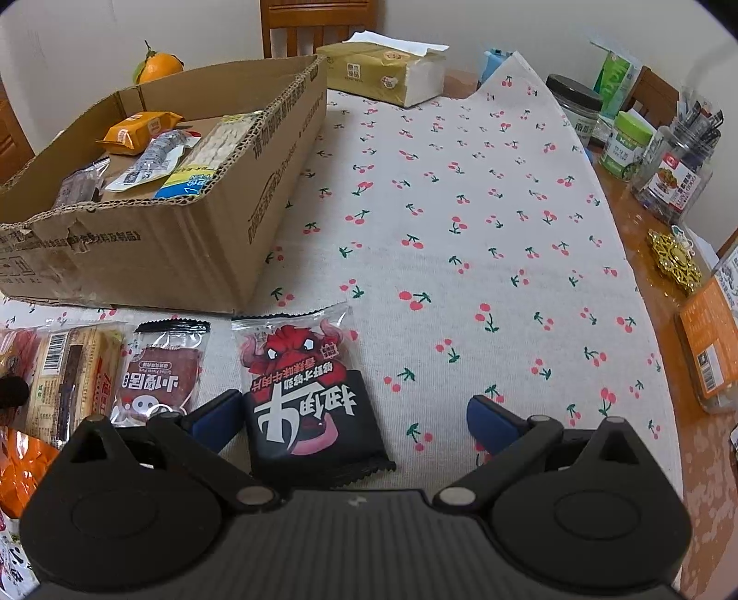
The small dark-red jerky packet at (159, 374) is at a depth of 149 mm.
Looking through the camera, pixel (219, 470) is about 63 mm away.
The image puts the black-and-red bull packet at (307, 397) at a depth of 133 mm.
